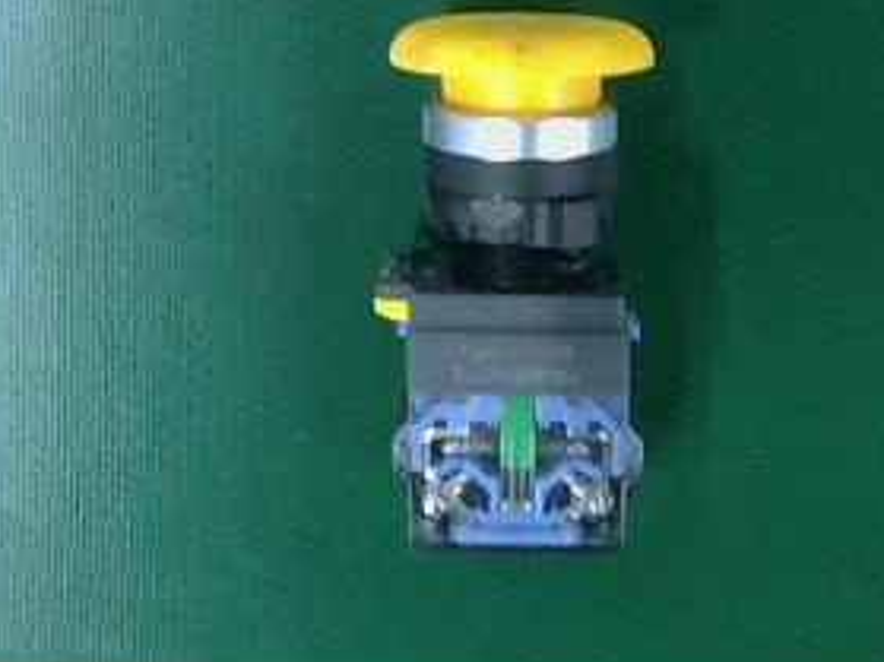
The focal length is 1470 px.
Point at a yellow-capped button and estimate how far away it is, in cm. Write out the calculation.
Position in the image: (499, 64)
Edge pixels: (394, 64), (651, 64)
Size in pixels = 651 - 394 = 257 px
Physical size: about 3.9 cm
Depth = focal length * physical size / size in pixels = 1470 * 3.9 / 257 = 22.3 cm
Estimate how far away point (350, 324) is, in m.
0.24
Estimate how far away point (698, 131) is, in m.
0.24
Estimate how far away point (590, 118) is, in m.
0.22
